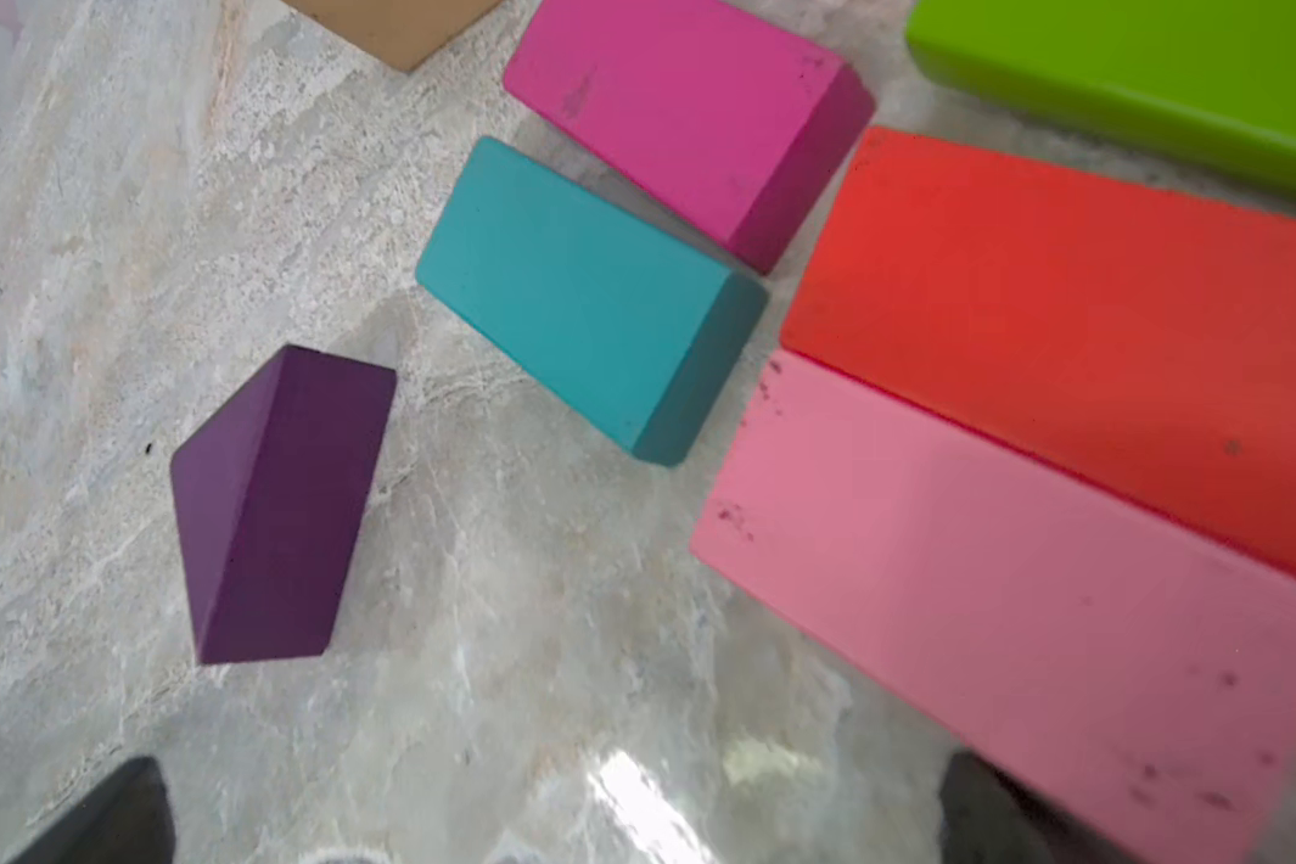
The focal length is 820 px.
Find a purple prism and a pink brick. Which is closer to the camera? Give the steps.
Purple prism: pixel (274, 467), depth: about 15.5 cm
Pink brick: pixel (1126, 660), depth: about 8.1 cm
Comparison: 8.1 < 15.5
Answer: pink brick
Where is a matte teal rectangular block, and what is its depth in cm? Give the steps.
Position in the image: (615, 310)
Opposite edges: (538, 379), (628, 213)
Size in the image = sqrt((628 - 538)^2 + (379 - 213)^2) = 189 px
Physical size: about 2.9 cm
Depth = focal length * physical size / size in the image = 820 * 2.9 / 189 = 12.6 cm
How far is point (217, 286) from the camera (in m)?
0.230
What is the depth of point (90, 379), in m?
0.266
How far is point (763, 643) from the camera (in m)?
0.117
